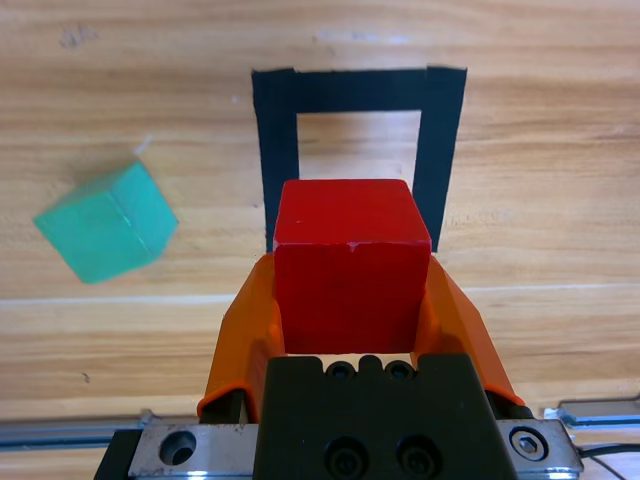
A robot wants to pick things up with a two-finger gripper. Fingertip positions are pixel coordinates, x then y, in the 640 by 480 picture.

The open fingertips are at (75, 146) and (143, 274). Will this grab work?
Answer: Yes

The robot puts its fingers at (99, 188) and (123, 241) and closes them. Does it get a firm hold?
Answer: No

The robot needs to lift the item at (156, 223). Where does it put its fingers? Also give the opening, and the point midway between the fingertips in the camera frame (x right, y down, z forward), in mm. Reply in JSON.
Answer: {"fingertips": [[64, 144], [166, 270]], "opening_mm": 82, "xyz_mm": [-105, -16, 206]}

